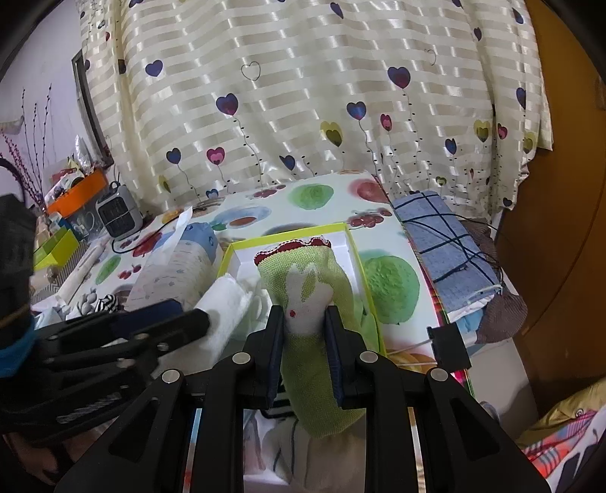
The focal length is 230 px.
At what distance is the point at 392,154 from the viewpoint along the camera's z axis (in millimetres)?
564

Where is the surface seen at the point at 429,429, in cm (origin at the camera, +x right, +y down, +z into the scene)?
(4.0, 5.5, 4.9)

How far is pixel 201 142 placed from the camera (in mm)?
532

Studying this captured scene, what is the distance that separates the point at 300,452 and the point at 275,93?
0.623 m

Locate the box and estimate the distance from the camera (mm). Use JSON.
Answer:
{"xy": [356, 258], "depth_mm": 232}

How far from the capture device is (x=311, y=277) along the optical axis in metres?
0.117

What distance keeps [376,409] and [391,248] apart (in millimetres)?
242

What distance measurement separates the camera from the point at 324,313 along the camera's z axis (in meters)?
0.114

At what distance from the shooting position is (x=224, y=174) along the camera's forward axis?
1.932 feet

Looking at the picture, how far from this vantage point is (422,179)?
2.000 feet

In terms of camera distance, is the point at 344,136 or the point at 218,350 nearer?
the point at 218,350

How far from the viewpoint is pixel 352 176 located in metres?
0.440

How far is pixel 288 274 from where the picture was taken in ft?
0.378

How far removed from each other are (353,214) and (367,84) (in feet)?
1.204

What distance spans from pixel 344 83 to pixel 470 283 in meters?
0.533

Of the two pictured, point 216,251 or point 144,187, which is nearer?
point 216,251

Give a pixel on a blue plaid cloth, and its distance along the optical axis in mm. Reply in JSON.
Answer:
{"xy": [443, 242], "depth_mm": 490}

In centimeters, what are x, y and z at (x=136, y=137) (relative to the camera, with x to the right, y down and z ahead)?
(-47.6, -33.8, 48.3)

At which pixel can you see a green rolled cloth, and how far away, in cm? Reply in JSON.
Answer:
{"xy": [311, 379], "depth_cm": 10.6}

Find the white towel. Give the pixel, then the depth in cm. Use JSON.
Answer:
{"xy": [224, 303], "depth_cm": 15.9}

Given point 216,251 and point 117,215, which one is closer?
point 216,251
